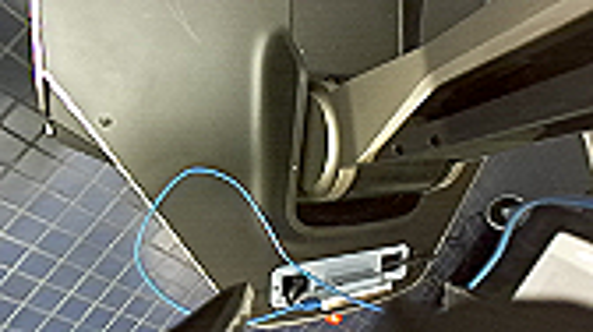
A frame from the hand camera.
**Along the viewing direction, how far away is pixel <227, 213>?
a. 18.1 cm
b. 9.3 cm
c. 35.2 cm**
c.

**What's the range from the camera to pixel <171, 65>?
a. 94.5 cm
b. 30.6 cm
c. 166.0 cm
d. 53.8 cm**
b.

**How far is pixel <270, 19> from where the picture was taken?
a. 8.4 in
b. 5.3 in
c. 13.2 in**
c.

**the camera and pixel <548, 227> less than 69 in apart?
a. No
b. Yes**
b.

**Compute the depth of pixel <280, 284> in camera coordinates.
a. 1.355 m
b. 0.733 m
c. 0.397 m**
c.

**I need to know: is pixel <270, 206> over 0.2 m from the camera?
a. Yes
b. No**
a.

